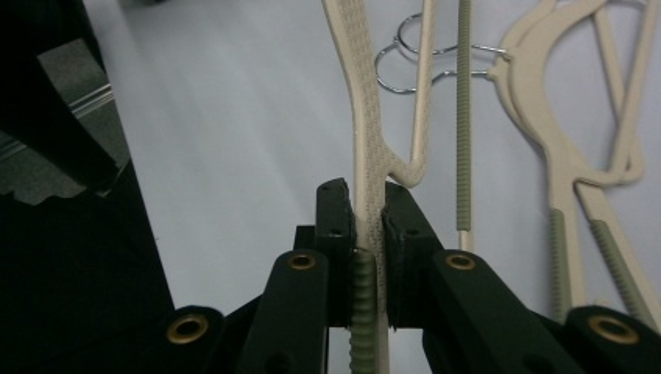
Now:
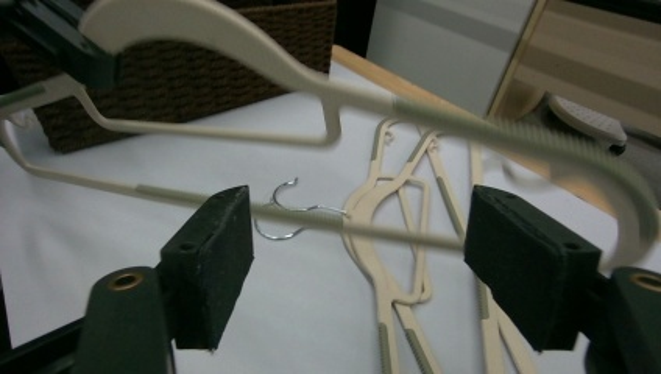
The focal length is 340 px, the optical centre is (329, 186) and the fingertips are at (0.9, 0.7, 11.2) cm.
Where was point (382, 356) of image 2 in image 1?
[556, 253]
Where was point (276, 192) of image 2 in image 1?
[402, 28]
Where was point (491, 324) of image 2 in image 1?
out of view
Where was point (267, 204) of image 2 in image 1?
[389, 47]
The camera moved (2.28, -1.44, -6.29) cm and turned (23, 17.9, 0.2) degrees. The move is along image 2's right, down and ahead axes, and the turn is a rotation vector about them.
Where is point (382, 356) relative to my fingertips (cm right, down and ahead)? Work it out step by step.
Same point in image 1: (556, 253)
Lens distortion: small
With the camera's turn undone = (556, 253) rotated by (-23, -17.9, -0.2) degrees = (448, 392)
Shift in x = 448 − 382 = 66 px
Pixels from centre = 448 − 329 = 119 px
Depth = (focal length × move right − pixels from centre × move ahead) ÷ shift = (340 × 2.28 − 119 × (-6.29)) ÷ 66 = (775.2 − (-748.51)) ÷ 66 = 1523.71 ÷ 66 = 23.1 cm
Right of the camera = (x − centre x) × depth ÷ focal length = (382 − 329) × 23.1 ÷ 340 = 3.6 cm
Down from the camera = (y − centre y) × depth ÷ focal length = (356 − 186) × 23.1 ÷ 340 = 11.6 cm
From the fingertips = (right, down, depth) − fingertips = (3.6, 11.6, 23.1) − (0.9, 0.7, 11.2) = (2.7, 10.9, 11.9) cm
If I closed now, would that point be between the fingertips? no
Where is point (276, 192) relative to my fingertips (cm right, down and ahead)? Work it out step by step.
Same point in image 1: (402, 28)
Lens distortion: small
With the camera's turn undone = (402, 28) rotated by (-23, -17.9, -0.2) degrees = (291, 177)
Shift in x = 291 − 276 = 15 px
Pixels from centre = 291 − 329 = -38 px
Depth = (focal length × move right − pixels from centre × move ahead) ÷ shift = (340 × 2.28 − (-38) × (-6.29)) ÷ 15 = (775.2 − 239.02) ÷ 15 = 536.18 ÷ 15 = 35.7 cm
Right of the camera = (x − centre x) × depth ÷ focal length = (276 − 329) × 35.7 ÷ 340 = -5.6 cm
Down from the camera = (y − centre y) × depth ÷ focal length = (192 − 186) × 35.7 ÷ 340 = 0.6 cm
From the fingertips = (right, down, depth) − fingertips = (-5.6, 0.6, 35.7) − (0.9, 0.7, 11.2) = (-6.5, -0.1, 24.5) cm
If I closed now, would that point be between the fingertips? no
